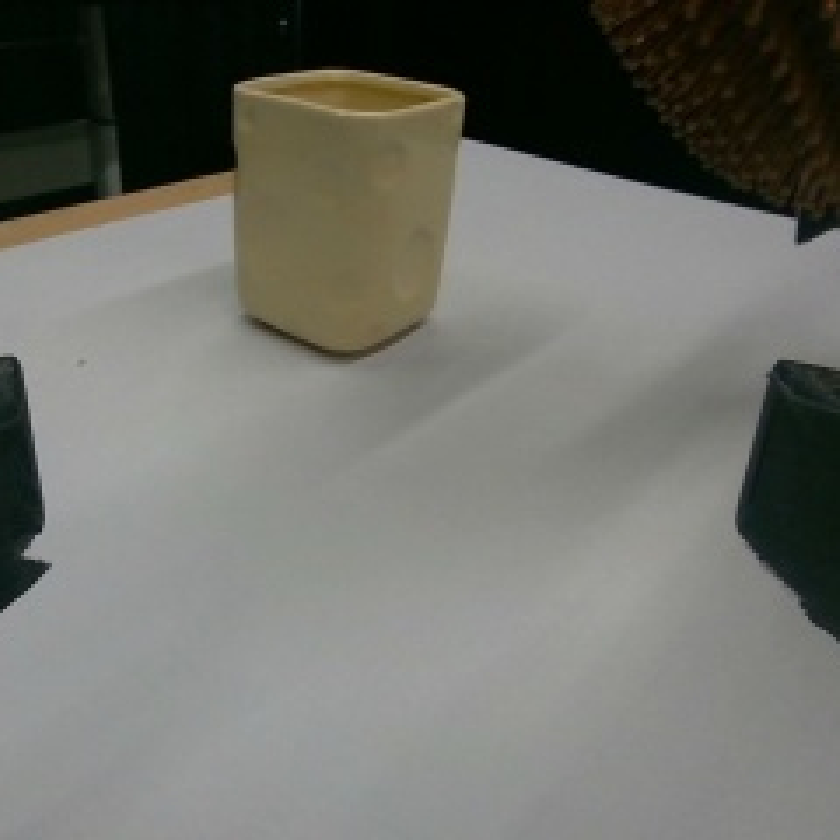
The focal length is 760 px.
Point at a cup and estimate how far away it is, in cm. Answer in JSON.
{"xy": [348, 197], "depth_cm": 30.6}
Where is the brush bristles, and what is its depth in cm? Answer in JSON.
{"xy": [789, 85], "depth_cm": 18.7}
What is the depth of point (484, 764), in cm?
18.8
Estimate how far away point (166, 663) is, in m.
0.207
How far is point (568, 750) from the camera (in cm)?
19.2
